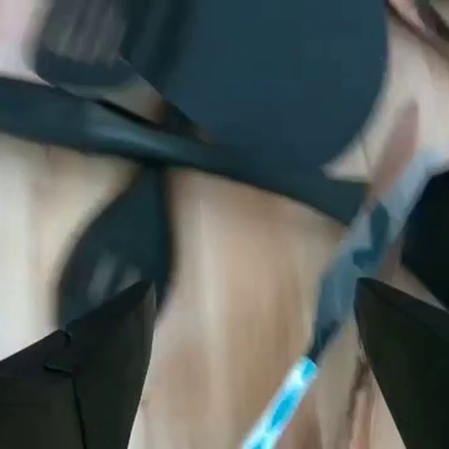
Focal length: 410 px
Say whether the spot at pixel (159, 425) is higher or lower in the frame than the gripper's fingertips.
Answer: In the frame, the spot at pixel (159, 425) appears lower than the gripper's fingertips.
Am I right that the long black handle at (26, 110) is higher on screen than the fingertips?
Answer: Yes.
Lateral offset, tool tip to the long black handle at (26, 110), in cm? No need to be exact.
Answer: Approximately 10 cm left.
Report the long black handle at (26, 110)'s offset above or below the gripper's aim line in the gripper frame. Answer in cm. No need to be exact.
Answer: Go 4 cm up.
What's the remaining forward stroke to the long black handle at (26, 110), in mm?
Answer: Still 98 mm.
